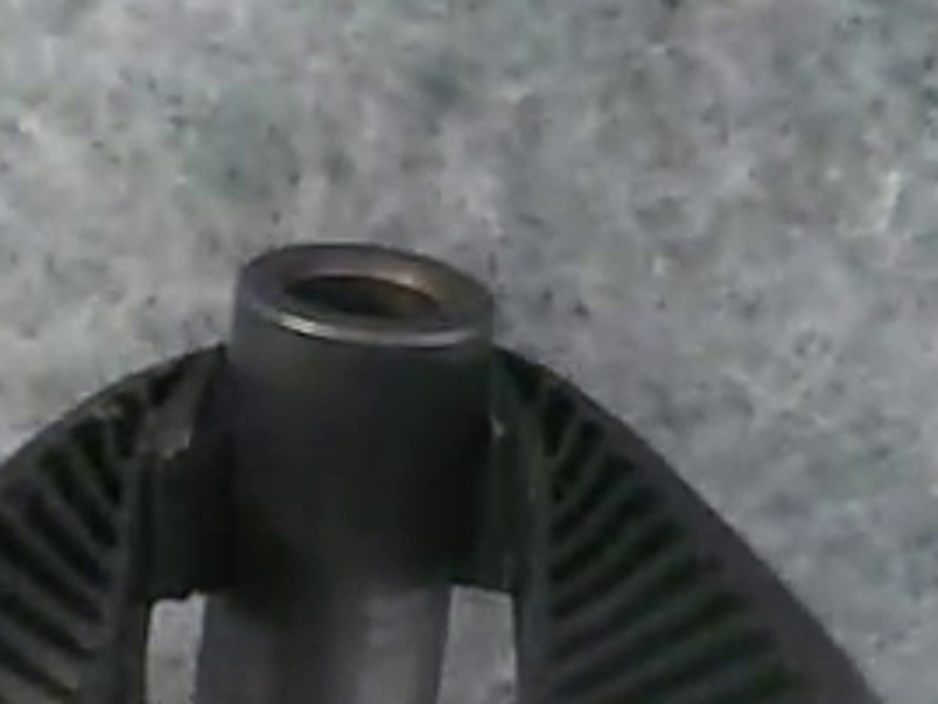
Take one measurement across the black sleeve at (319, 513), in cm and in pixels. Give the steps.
Physical size ≈ 1.9 cm
Edge pixels: (215, 513), (488, 513)
Size in the image = 488 − 215 = 273 px
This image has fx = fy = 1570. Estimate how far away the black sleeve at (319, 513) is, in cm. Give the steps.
Depth = focal length × physical size ÷ size in the image = 1570 × 1.9 ÷ 273 = 10.9 cm
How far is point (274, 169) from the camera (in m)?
0.12
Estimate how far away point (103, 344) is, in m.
0.12
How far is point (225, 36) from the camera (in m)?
0.12
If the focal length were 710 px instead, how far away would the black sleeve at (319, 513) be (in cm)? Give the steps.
Depth = focal length × physical size ÷ size in the image = 710 × 1.9 ÷ 273 = 4.9 cm
